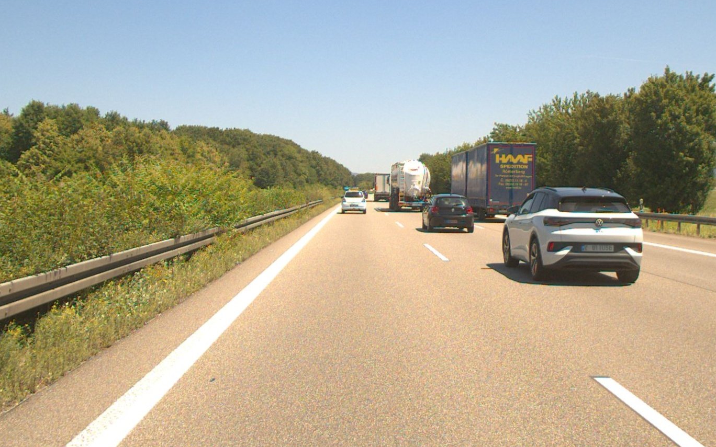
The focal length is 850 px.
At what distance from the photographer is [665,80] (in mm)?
49780

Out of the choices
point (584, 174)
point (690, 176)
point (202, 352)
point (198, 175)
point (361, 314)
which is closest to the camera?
point (202, 352)

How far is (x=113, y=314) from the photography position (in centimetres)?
879

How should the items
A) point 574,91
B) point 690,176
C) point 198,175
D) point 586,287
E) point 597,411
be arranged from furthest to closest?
1. point 574,91
2. point 690,176
3. point 198,175
4. point 586,287
5. point 597,411

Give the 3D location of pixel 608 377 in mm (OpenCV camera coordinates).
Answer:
(2079, 1221, 7031)

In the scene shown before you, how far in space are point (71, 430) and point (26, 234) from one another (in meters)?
3.03

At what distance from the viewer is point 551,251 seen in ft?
44.6

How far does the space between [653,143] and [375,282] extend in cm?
4016

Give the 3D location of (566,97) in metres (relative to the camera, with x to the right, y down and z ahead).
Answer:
(18.21, -10.49, 73.08)

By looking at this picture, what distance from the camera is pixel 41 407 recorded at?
6045 millimetres

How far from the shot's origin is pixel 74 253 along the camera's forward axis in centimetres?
898

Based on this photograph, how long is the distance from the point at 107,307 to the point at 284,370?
2808 millimetres

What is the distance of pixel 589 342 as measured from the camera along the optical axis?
343 inches

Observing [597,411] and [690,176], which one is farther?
[690,176]

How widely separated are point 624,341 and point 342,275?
23.4 feet

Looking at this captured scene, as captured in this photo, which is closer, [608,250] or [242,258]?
[608,250]

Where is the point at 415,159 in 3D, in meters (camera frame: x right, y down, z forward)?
(4.32, -4.62, 63.52)

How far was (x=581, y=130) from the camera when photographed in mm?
62054

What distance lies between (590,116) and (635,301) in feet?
175

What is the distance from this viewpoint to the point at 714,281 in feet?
49.5

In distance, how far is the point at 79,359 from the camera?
752cm

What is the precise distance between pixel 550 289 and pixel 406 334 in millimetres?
4925

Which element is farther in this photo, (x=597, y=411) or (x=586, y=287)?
(x=586, y=287)
